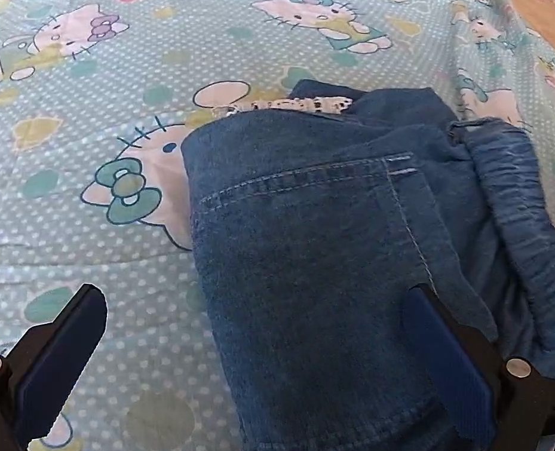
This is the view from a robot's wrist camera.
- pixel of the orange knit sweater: Orange knit sweater not visible.
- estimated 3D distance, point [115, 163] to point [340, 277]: 135 millimetres.
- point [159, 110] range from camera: 207 millimetres.
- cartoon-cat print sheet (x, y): [25, 118]
